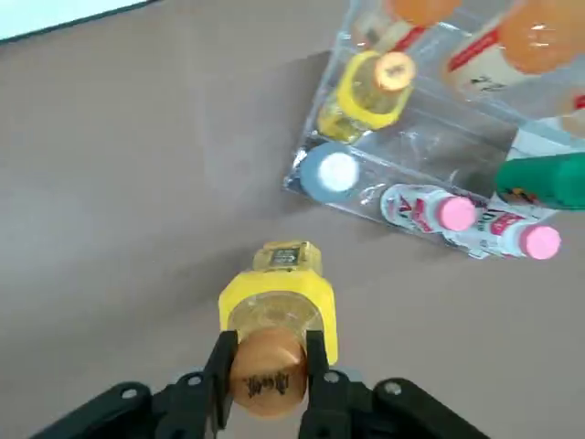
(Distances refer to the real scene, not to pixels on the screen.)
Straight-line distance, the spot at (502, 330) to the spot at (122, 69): 77.4 cm.
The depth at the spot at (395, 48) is 33.1 cm.
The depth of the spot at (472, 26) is 36.8 cm.
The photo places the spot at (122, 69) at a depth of 54.6 cm.
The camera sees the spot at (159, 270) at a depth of 58.1 cm.
